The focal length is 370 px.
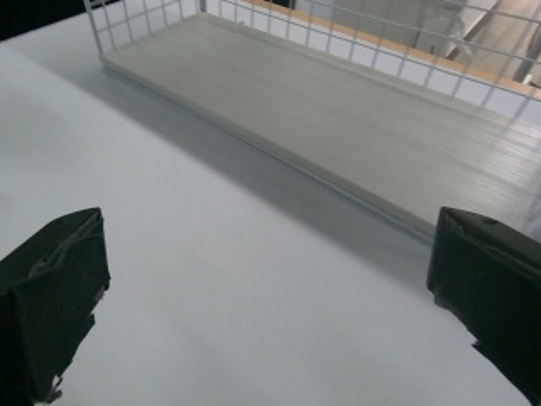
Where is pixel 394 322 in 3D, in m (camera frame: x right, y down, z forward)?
(0.067, 0.065, 0.207)

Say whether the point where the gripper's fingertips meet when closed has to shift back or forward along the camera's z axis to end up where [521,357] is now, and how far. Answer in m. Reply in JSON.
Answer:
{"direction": "back", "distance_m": 0.041}

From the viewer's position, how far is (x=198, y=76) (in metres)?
0.34

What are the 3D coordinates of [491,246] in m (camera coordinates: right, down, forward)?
(0.044, 0.009, 0.079)

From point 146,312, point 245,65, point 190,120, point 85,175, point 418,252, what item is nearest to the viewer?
point 146,312

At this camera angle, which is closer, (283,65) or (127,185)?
(127,185)

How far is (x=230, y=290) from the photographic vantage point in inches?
8.42

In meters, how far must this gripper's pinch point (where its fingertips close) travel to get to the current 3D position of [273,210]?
0.14

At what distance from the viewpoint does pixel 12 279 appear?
0.06 meters

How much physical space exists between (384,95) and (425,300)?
190mm

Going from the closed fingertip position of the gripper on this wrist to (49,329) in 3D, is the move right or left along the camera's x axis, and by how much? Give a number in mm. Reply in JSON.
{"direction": "left", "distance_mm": 38}

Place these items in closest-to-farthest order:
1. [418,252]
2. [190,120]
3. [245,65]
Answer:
[418,252] < [190,120] < [245,65]

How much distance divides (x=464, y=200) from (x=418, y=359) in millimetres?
111

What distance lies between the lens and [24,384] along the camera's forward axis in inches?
2.29

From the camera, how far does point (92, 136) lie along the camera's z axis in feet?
0.98

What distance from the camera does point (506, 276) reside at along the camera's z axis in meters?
0.07

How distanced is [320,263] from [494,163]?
0.15 meters

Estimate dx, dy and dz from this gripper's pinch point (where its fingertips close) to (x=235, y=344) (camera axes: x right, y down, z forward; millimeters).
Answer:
(-17, 68, 80)

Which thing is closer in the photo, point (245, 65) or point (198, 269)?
point (198, 269)

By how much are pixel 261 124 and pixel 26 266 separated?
0.25m

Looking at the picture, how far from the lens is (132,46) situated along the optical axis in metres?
0.38

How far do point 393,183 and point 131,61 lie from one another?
276mm

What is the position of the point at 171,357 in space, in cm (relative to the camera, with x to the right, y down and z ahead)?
(-5.1, 8.0, 18.6)

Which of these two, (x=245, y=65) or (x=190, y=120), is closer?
(x=190, y=120)

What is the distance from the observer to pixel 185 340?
0.631 ft

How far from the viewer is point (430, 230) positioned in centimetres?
23.7
